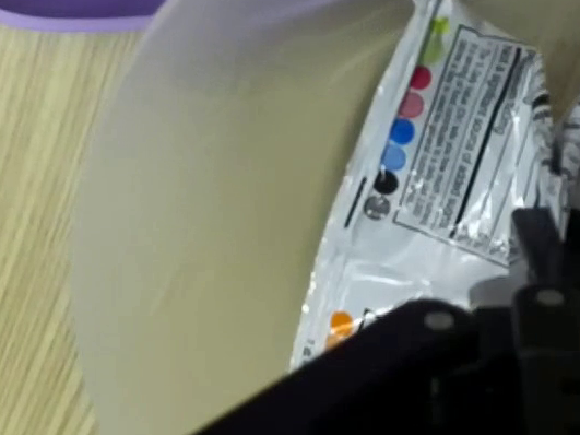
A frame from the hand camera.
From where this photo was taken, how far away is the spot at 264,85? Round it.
The spot at 264,85 sits about 21 cm away.
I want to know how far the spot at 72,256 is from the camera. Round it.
Roughly 18 cm.
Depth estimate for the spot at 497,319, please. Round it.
I'd say 12 cm.
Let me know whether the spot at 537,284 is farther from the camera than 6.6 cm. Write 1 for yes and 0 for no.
1
